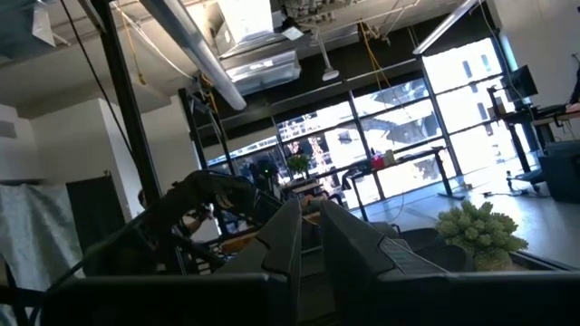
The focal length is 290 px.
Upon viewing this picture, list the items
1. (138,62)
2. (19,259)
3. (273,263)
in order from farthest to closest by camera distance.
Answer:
(138,62)
(19,259)
(273,263)

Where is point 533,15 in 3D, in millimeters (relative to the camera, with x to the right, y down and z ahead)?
(2869, -1713, 3428)

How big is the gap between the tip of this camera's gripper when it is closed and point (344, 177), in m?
3.885

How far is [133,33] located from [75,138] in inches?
59.01

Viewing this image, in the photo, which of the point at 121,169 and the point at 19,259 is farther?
the point at 121,169

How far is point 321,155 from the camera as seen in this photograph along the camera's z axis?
4.013 metres

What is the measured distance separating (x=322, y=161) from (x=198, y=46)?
2.217 m

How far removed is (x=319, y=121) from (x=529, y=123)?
2330mm

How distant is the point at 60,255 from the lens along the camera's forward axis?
6.745 ft

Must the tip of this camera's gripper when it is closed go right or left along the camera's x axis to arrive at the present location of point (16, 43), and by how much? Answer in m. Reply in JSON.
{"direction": "left", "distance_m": 1.989}

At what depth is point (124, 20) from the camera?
2.460 m

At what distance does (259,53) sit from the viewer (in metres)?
3.387

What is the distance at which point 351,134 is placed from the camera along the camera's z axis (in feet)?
13.201

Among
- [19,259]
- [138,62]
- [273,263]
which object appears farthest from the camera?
[138,62]

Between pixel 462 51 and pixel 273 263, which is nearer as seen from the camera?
pixel 273 263

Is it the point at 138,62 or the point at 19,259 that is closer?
the point at 19,259

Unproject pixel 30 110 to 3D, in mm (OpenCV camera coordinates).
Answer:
(-2848, -568, 3209)

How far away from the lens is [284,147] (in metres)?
4.022

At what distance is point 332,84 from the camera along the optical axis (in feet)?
13.269

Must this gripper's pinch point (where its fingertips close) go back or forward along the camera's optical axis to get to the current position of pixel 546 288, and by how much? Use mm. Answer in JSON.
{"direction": "back", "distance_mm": 74}

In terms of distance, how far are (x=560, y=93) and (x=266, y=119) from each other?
348.1cm

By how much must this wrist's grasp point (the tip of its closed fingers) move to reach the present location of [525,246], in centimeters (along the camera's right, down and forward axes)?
(37.7, 12.2, 37.0)

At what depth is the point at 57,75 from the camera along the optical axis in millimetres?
2816

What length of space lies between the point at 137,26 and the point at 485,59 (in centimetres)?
425.8

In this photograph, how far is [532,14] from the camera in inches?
135.16

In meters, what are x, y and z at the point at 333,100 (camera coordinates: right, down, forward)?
(0.602, -0.834, 4.048)

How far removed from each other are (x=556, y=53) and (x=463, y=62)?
95.4 centimetres
